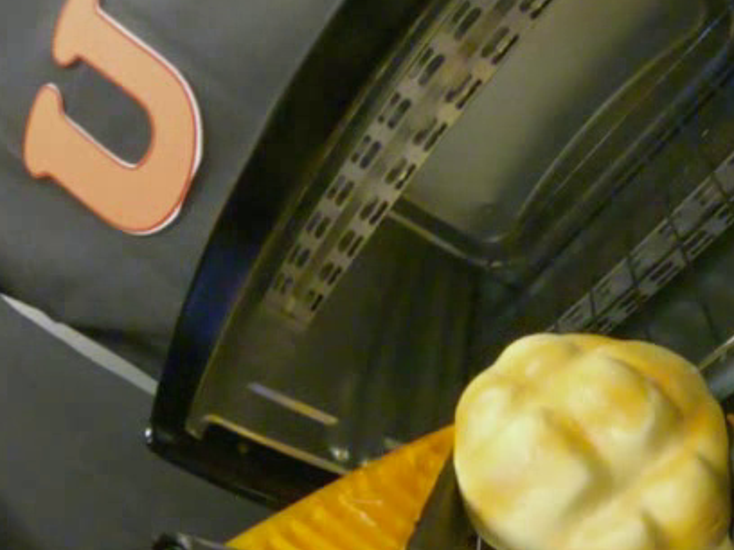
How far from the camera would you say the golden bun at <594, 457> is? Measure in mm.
Depth: 103 mm.

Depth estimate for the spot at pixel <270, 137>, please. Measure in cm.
12.4 cm.

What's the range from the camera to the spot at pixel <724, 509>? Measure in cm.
It's about 9.4 cm away.

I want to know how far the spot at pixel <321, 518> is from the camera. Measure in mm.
About 104 mm from the camera.

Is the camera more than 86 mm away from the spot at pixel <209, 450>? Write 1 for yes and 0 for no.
1

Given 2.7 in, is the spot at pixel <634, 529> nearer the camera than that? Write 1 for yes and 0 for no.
0

